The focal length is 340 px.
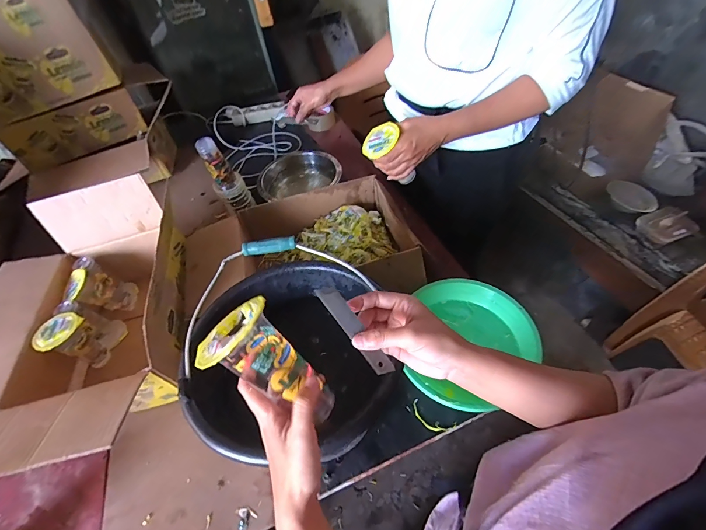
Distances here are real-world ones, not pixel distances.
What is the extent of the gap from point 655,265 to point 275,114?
1.429 metres

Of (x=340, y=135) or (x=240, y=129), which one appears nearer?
(x=340, y=135)

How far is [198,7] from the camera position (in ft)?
3.761

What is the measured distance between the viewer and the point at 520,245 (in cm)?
149.3

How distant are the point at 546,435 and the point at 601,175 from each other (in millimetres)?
1453

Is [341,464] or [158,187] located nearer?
[341,464]

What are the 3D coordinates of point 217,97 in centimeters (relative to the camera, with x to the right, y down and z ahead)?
(-59.7, -74.1, 148.5)

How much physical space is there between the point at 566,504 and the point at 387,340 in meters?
0.165

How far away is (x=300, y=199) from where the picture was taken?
767 mm

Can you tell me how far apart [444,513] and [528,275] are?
1396 millimetres

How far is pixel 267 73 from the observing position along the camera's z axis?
4.881 ft

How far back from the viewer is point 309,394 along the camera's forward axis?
0.280 m

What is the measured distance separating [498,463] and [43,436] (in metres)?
0.568

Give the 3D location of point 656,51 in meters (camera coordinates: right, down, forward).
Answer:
(1.361, -0.958, 1.506)

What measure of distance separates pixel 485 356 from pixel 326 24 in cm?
196.2

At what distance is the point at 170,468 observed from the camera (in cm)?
54.6

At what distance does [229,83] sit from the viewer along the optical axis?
1481mm

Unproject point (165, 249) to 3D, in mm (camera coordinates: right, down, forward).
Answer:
(-362, -30, 648)

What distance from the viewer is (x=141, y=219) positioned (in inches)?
27.83

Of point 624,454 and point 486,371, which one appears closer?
point 624,454

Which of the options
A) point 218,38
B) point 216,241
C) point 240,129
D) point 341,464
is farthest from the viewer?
point 218,38

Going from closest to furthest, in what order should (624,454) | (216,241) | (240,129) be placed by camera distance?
(624,454), (216,241), (240,129)

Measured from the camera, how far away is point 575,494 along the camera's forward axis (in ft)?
0.748
